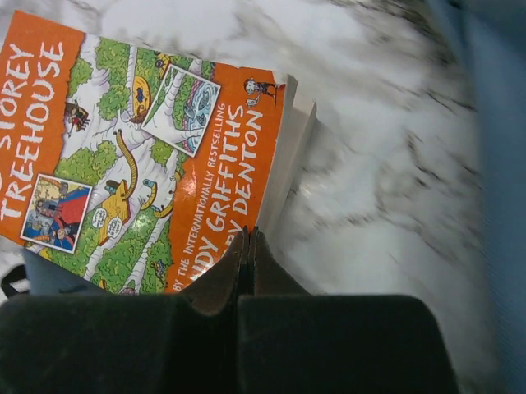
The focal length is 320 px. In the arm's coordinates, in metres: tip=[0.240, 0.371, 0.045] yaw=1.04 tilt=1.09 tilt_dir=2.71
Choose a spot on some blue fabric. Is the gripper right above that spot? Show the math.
Blue fabric: at (485, 32)
Where the gripper would land: (265, 245)
Offset right in the image: about 0.099 m
Offset up in the image: about 0.076 m
Image right, in the arm's axes = (cos(yaw), sin(yaw)) = (cos(1.04), sin(1.04)) = (0.506, 0.862)
Image up, in the arm's axes = (-sin(yaw), cos(yaw)) = (-0.862, 0.506)
Move = offset right * image right + offset up * image up = 0.099 * (0.506, 0.862) + 0.076 * (-0.862, 0.506) = (-0.015, 0.124) m
New position = tip + move = (0.240, 0.371) + (-0.015, 0.124) = (0.225, 0.495) m
Length of the move = sqrt((-0.015)^2 + 0.124^2) = 0.125 m
Lined up (within 0.02 m)? 0.125 >= 0.02, so no
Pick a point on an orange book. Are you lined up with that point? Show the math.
Orange book: at (141, 156)
Where the gripper would land: (265, 245)
Offset right in the image: about -0.058 m
Offset up in the image: about 0.045 m
Image right, in the arm's axes = (cos(yaw), sin(yaw)) = (cos(1.04), sin(1.04)) = (0.506, 0.862)
Image up, in the arm's axes = (-sin(yaw), cos(yaw)) = (-0.862, 0.506)
Move = offset right * image right + offset up * image up = -0.058 * (0.506, 0.862) + 0.045 * (-0.862, 0.506) = (-0.068, -0.027) m
New position = tip + move = (0.240, 0.371) + (-0.068, -0.027) = (0.172, 0.344) m
Length of the move = sqrt((-0.068)^2 + (-0.027)^2) = 0.073 m
Lined up (within 0.02 m)? 0.073 >= 0.02, so no
